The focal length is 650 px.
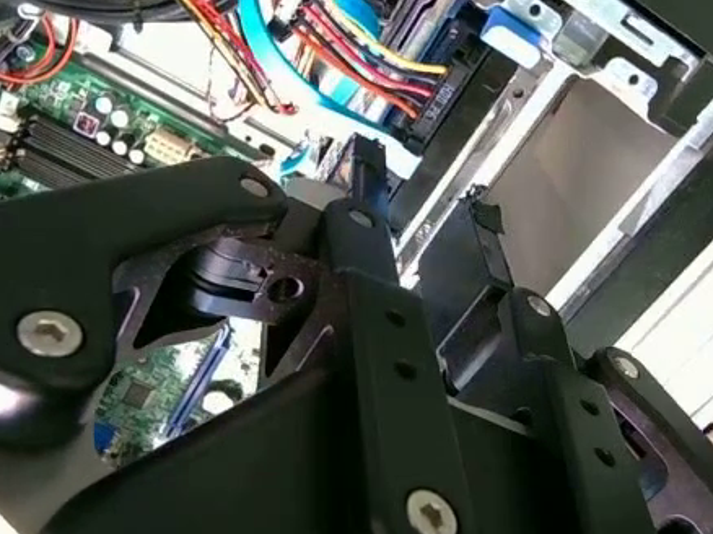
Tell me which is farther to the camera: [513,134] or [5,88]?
[5,88]

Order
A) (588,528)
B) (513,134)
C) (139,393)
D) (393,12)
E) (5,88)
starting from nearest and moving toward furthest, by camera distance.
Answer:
(588,528)
(513,134)
(393,12)
(5,88)
(139,393)

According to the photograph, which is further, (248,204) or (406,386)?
(248,204)

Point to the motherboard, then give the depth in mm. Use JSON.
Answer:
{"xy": [83, 132], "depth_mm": 331}

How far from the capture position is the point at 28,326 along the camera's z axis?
0.220ft

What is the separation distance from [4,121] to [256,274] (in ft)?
0.885

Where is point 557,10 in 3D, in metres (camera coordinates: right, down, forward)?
(0.055, -0.070, 0.172)

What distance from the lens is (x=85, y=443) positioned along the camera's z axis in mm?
71

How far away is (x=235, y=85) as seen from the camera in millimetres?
319

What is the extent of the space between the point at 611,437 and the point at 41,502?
71 mm

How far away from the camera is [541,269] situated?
0.264m

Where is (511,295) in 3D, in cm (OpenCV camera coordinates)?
(3.0, 0.5, 12.3)

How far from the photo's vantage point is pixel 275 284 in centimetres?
10.9

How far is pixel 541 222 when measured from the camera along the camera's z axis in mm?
284

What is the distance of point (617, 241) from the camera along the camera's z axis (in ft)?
0.642

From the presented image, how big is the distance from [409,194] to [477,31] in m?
0.054

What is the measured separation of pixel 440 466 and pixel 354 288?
0.103 feet

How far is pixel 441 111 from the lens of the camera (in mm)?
189
